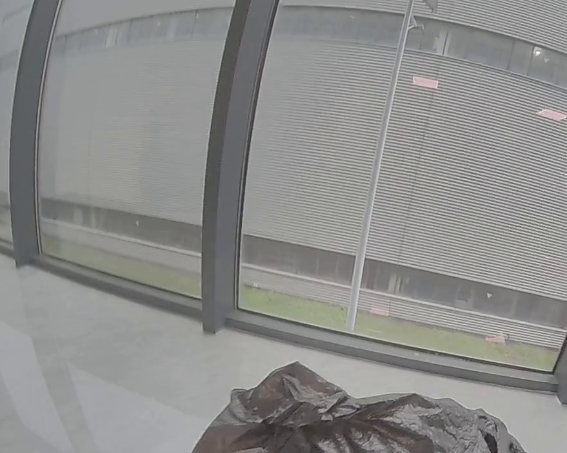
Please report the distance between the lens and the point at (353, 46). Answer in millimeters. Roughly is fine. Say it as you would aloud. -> One thousand one hundred thirty-one millimetres.
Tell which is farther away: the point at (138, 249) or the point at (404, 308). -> The point at (138, 249).
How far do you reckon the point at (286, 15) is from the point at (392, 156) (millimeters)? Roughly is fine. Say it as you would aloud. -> Six hundred seventy-seven millimetres.
